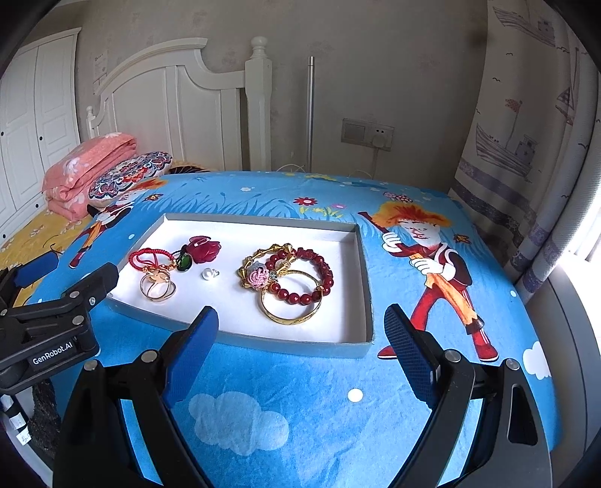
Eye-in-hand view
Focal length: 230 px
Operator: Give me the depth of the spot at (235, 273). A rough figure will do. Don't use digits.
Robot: Twenty-six centimetres.
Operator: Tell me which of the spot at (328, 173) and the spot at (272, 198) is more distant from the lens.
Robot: The spot at (328, 173).
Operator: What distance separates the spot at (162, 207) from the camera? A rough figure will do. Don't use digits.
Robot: Thirty-nine centimetres.
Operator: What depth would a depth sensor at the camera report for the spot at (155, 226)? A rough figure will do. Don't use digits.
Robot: Twenty-nine centimetres.
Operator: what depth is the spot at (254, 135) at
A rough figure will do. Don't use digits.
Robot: Seventy-five centimetres.
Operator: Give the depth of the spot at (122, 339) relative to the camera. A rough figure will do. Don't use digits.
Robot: Eighteen centimetres.
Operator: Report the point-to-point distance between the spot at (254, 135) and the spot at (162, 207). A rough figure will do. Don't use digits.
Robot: Fifty centimetres.
